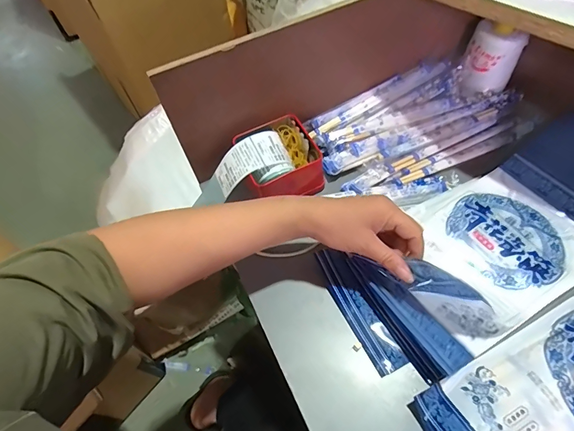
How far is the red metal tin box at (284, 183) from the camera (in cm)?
49.3
